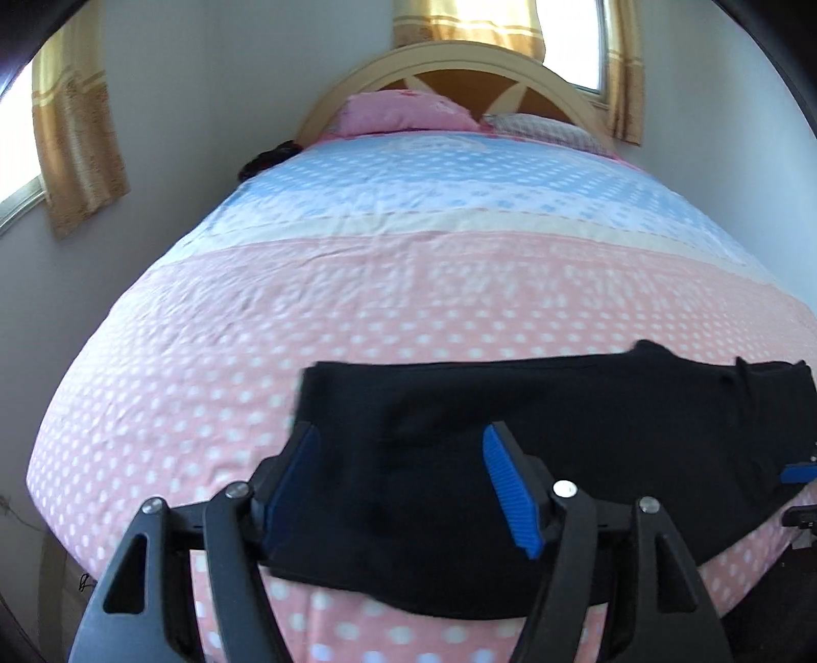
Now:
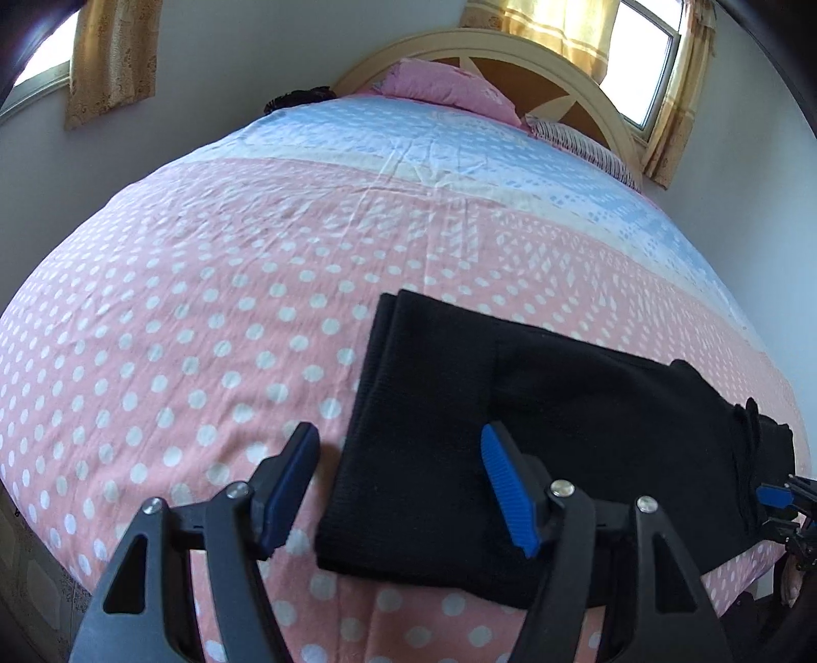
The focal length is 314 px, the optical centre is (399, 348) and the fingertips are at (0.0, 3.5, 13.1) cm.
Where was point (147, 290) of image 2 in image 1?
[150, 394]
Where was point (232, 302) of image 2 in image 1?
[208, 394]
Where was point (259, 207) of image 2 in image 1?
[223, 304]
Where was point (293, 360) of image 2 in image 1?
[253, 431]
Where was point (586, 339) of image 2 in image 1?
[519, 353]
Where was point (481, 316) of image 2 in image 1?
[380, 369]
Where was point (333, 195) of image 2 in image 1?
[282, 275]
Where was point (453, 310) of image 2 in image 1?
[355, 370]
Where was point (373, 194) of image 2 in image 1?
[316, 263]
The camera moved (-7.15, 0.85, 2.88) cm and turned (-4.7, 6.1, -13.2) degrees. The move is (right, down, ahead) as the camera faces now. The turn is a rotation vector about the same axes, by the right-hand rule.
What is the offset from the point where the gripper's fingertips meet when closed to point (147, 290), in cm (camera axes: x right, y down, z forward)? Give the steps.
Match in image 1: (150, 394)
Lens distortion: too large to triangulate
Depth ≈ 14.5 cm
Right of the camera ≈ -15.6 cm
Down from the camera ≈ -3.6 cm
From the fingertips = (right, down, depth) − fingertips = (-15.6, -3.6, 14.5) − (0.0, 3.5, 13.1) = (-15.6, -7.1, 1.4) cm
Would the fingertips close on that exact spot? no
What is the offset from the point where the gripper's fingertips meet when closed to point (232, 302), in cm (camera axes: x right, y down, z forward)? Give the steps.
Match in image 1: (208, 394)
Lens distortion: too large to triangulate
Depth ≈ 15.5 cm
Right of the camera ≈ -9.3 cm
Down from the camera ≈ -2.6 cm
From the fingertips = (right, down, depth) − fingertips = (-9.3, -2.6, 15.5) − (0.0, 3.5, 13.1) = (-9.3, -6.1, 2.4) cm
Would the fingertips close on that exact spot? no
